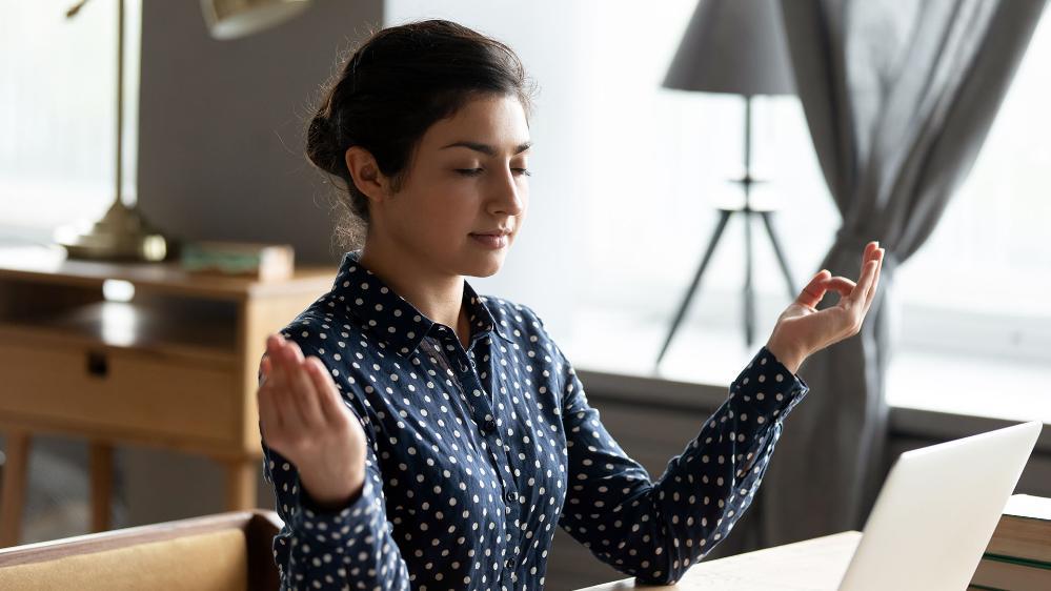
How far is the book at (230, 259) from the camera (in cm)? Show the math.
Opposite edges: (179, 258), (294, 264)
True size ≈ 17.7 cm
Size in pixels = √((294 − 179)² + (264 − 258)²) = 115 px
Focal length ≈ 2420 px
Distance = focal length × true size / size in pixels = 2420 × 17.7 / 115 = 372.5 cm
